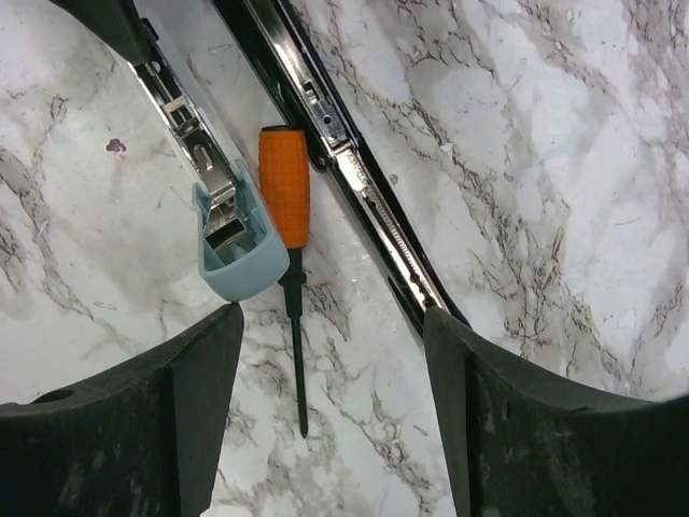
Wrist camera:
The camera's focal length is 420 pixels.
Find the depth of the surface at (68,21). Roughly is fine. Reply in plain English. The depth is 8 in.
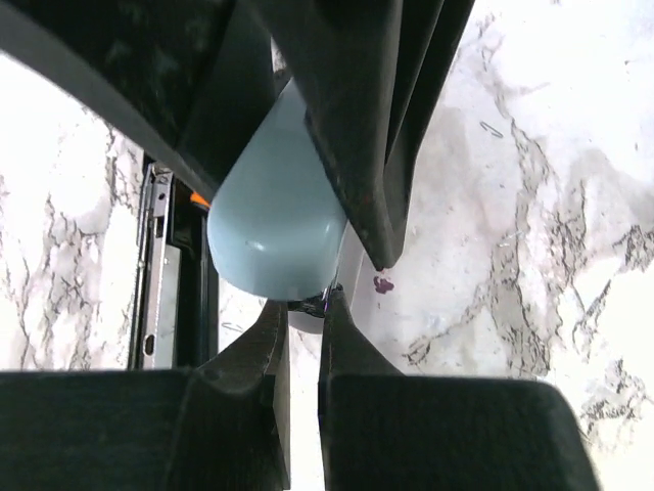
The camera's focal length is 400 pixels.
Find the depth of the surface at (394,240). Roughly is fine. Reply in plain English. The depth is 4 in.
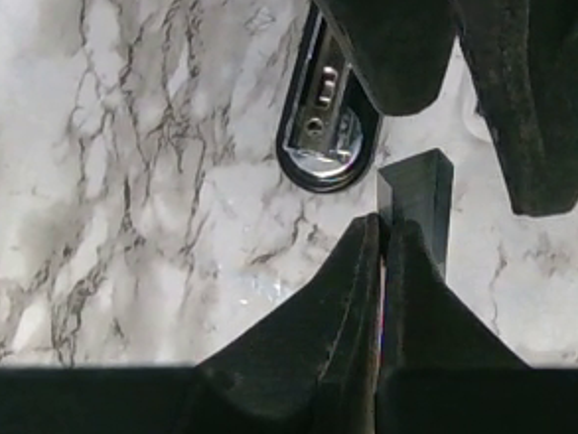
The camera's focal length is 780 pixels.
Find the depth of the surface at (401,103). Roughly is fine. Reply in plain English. The depth is 6 in.
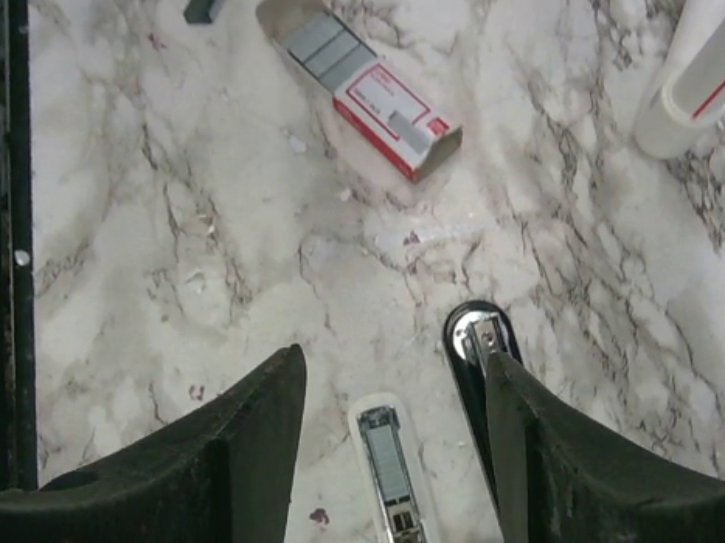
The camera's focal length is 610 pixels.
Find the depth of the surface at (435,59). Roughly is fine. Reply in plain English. The depth is 14 in.
